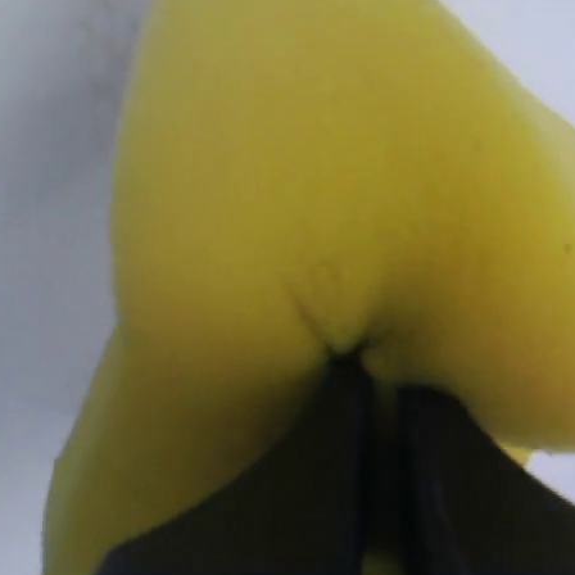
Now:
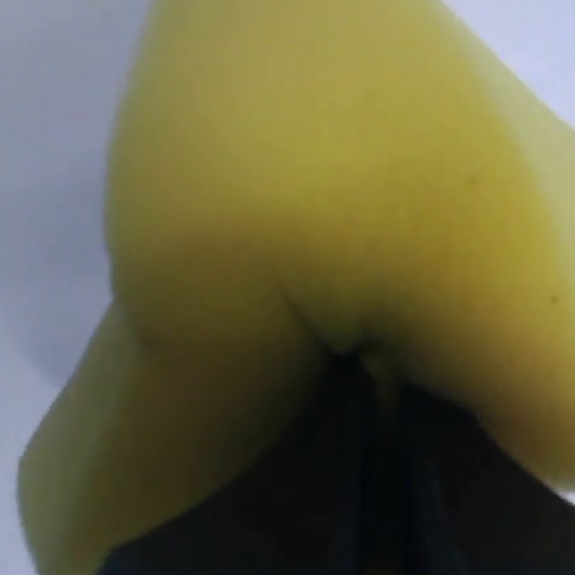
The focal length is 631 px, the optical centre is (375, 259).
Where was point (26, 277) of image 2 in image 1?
out of view
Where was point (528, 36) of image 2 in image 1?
out of view
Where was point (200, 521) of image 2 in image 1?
on the gripper
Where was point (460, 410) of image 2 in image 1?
on the gripper
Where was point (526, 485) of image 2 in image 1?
on the gripper
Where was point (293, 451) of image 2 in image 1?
on the gripper
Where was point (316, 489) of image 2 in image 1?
on the gripper
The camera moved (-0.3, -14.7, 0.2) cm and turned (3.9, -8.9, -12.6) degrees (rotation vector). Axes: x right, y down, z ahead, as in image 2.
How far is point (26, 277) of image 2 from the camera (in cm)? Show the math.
Same point in image 1: out of view, so can't triangulate
Estimated depth: about 15.7 cm
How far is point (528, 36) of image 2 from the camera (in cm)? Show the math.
Same point in image 1: out of view, so can't triangulate
Estimated depth: about 12.6 cm
